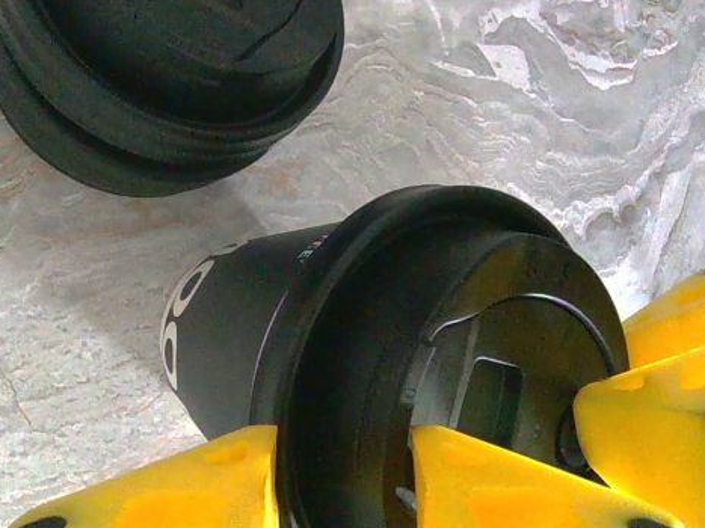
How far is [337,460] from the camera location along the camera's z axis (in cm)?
9.3

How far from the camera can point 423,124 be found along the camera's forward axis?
25.1 centimetres

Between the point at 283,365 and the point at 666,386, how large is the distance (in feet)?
0.22

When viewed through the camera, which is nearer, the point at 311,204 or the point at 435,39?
the point at 311,204

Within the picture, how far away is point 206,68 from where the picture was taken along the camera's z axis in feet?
0.41

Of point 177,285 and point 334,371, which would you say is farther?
point 177,285

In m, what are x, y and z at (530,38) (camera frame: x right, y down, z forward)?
(0.087, -0.110, 0.287)

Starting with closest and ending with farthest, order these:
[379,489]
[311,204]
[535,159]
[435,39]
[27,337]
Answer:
[379,489] < [27,337] < [311,204] < [435,39] < [535,159]

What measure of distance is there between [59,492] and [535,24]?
281mm

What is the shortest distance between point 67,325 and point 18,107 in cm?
6.5

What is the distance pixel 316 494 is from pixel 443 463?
0.03 meters

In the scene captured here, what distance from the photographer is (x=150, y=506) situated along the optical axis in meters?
0.07

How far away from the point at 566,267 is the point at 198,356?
0.09 m

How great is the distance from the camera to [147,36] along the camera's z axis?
0.12 meters

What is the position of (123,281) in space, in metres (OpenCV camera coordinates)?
(-0.073, 0.006, 0.185)

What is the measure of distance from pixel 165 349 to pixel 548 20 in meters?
0.24

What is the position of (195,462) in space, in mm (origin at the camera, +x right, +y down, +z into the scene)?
(-21, 26, 78)

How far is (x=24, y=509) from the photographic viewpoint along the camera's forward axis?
17.3cm

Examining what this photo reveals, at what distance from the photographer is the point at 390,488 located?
0.297ft

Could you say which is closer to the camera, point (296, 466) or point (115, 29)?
point (296, 466)

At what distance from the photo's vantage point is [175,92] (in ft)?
0.42

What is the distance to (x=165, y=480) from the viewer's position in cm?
7.2

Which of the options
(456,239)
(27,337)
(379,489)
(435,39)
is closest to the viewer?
(379,489)
